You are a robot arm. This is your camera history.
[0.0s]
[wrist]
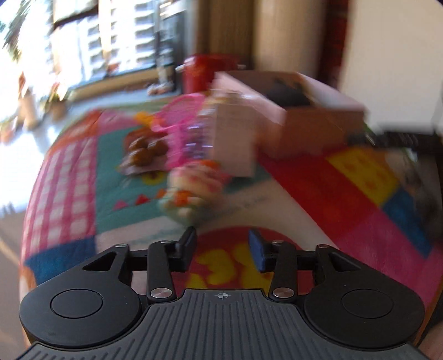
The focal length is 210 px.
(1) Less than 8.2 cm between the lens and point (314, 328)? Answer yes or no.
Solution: yes
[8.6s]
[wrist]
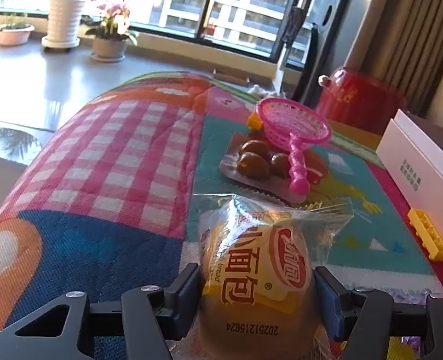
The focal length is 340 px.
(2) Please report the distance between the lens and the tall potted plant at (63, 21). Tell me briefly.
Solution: Its depth is about 219.8 cm.
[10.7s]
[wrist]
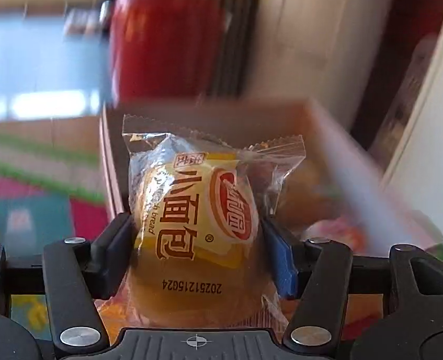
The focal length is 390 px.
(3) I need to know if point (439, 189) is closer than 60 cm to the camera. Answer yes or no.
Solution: no
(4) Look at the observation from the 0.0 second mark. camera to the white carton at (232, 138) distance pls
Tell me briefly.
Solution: Approximately 20.8 cm.
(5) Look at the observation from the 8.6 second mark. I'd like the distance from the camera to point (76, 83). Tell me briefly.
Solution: 189.5 cm.
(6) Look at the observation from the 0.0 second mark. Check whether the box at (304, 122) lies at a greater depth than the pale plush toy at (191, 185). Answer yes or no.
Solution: yes
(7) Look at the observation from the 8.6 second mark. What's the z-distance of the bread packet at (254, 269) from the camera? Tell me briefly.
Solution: Maybe 11.8 cm.
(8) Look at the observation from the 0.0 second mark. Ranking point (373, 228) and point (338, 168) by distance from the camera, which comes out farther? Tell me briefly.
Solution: That would be point (338, 168).
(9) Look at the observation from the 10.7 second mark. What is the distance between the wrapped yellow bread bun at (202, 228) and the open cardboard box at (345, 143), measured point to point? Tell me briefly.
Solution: approx 23.3 cm
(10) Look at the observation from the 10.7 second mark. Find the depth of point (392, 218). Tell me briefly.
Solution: It's roughly 27.4 cm from the lens.
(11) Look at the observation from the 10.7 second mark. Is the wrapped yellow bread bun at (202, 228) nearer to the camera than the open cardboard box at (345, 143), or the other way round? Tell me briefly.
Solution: The wrapped yellow bread bun.
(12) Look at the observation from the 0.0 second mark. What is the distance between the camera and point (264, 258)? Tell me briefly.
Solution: Estimated at 9.5 cm.
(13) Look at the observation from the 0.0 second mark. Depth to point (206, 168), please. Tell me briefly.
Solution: 18.1 cm, roughly.
